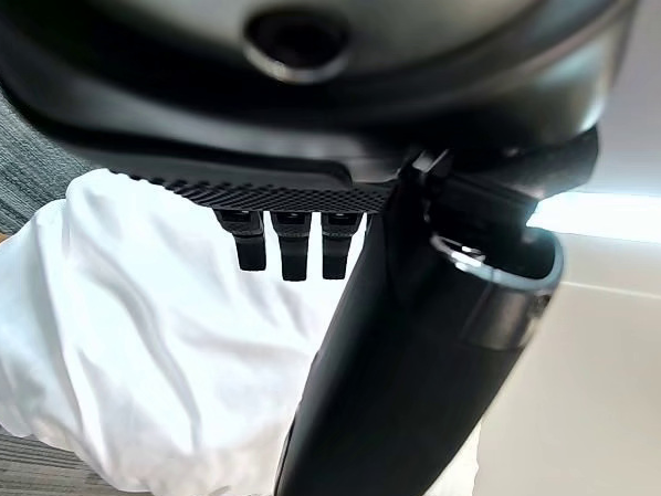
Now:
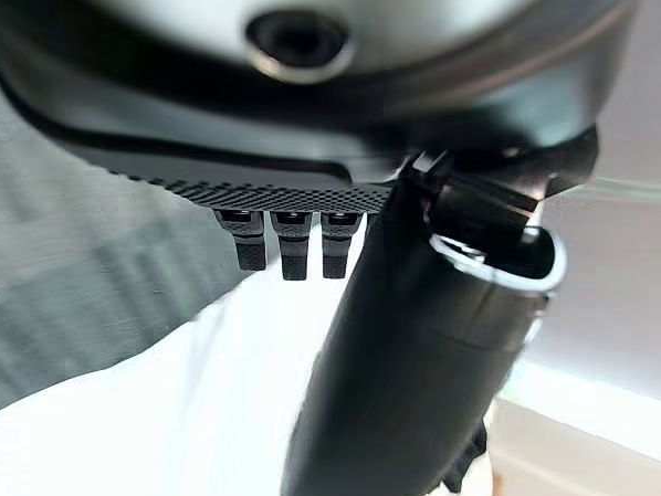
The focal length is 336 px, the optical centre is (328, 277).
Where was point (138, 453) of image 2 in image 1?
hidden
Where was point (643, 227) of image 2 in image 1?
out of view
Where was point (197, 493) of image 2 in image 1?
hidden
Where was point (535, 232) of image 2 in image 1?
on the gripper
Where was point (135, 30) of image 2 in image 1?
on the gripper
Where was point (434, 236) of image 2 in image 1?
on the gripper
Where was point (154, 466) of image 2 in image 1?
hidden
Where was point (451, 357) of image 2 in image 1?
on the gripper
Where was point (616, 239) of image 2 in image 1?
out of view
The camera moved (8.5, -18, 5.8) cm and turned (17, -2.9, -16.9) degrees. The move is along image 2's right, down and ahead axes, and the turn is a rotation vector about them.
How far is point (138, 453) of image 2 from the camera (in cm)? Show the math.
Match in image 1: hidden, so can't triangulate
Depth by eye ~ 31.6 cm
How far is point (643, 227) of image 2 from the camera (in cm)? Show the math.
Match in image 1: out of view, so can't triangulate
Depth by eye ~ 84.0 cm
